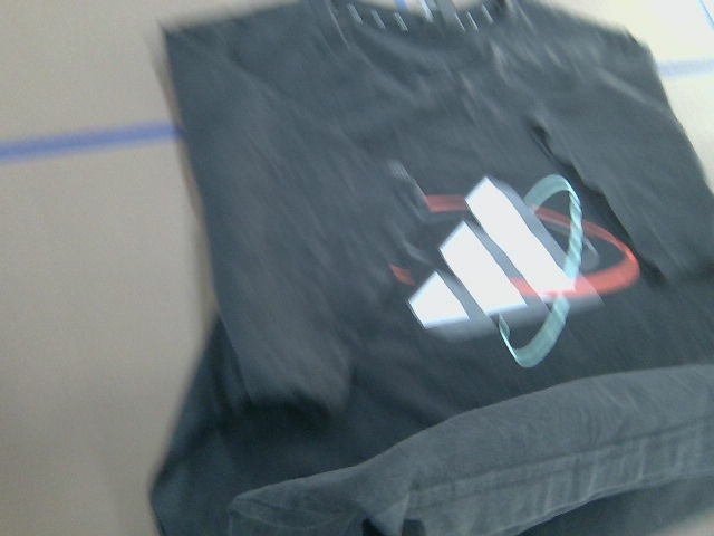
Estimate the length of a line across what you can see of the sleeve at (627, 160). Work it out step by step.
Physical size ~ 21.3 cm
Edge pixels: (585, 75), (685, 276)
Size in the image = sqrt((685 - 585)**2 + (276 - 75)**2) = 225 px
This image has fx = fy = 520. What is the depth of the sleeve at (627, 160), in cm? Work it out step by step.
Depth = focal length * physical size / size in the image = 520 * 21.3 / 225 = 49.2 cm
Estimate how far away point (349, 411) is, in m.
0.344
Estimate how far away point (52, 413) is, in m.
0.298
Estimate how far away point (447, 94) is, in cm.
44.2
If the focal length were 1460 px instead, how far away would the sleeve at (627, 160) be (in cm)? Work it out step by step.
Depth = focal length * physical size / size in the image = 1460 * 21.3 / 225 = 138.2 cm
